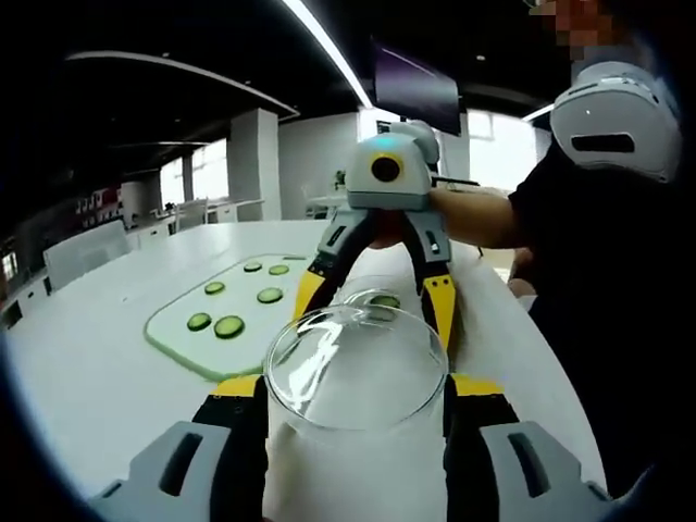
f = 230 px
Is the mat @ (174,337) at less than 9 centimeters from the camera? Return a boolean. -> False
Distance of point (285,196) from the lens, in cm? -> Somewhere near 490 centimeters.
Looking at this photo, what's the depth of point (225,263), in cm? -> Estimated at 40 centimeters.
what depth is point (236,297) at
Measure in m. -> Point (236,297) sits about 0.26 meters away.
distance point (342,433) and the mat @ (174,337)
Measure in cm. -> It comes to 20 centimeters.
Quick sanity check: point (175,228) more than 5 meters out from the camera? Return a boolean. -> False
